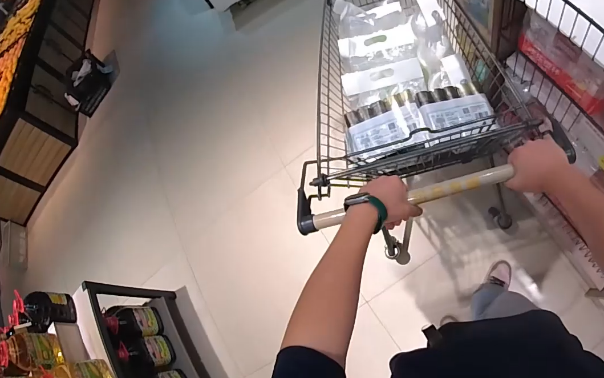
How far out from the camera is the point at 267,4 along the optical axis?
2150 millimetres

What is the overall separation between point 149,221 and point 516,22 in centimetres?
217.3

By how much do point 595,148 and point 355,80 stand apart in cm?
65.5

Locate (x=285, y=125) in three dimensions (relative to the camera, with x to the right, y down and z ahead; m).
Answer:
(-0.084, -0.306, 1.701)

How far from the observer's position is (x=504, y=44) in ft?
2.280

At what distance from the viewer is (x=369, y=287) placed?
4.886ft

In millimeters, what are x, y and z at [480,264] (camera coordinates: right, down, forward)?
(716, 322, 1287)

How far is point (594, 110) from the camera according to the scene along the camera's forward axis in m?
0.584

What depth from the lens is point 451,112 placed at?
0.816m

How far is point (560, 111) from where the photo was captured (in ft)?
2.136

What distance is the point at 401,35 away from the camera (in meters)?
0.947

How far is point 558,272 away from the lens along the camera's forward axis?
1.115 m

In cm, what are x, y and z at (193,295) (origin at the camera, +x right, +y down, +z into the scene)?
(-61.6, 55.8, 178.0)

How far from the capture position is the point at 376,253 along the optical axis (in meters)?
1.497
